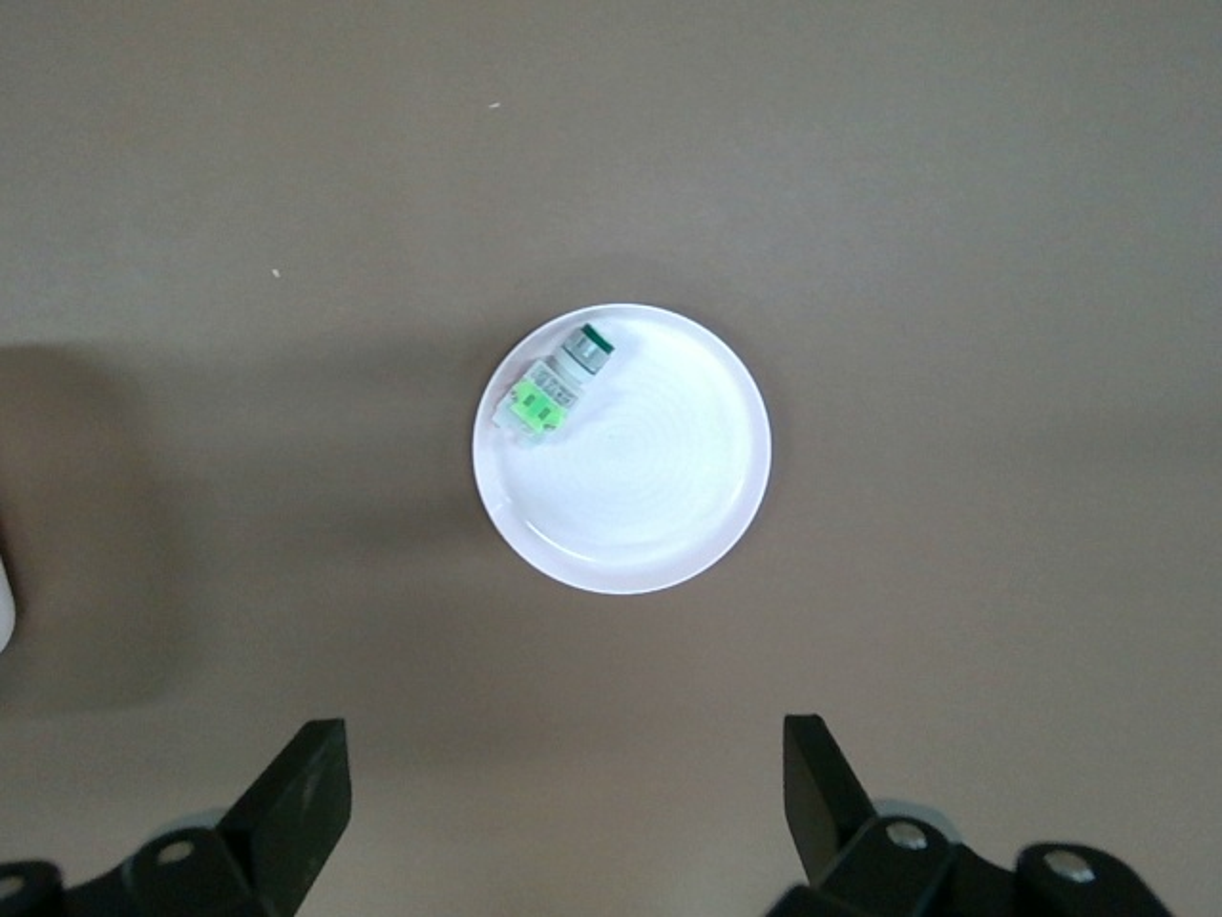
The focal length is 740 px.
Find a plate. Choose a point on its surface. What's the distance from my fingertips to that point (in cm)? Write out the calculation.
Where the fingertips would meet: pixel (567, 730), depth ~ 16.4 cm
Plate: pixel (634, 495), depth ~ 47.6 cm
Ahead = object depth - fingertip depth = 47.6 - 16.4 = 31.2 cm
Right of the fingertips ~ 2.3 cm
Down from the fingertips ~ -3.8 cm
Total distance = sqrt(ahead**2 + right**2 + down**2) = sqrt(31.2**2 + 2.3**2 + (-3.8)**2) = 31.5 cm
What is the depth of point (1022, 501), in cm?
48.0
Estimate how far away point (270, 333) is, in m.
0.460
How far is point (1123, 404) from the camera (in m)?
0.464
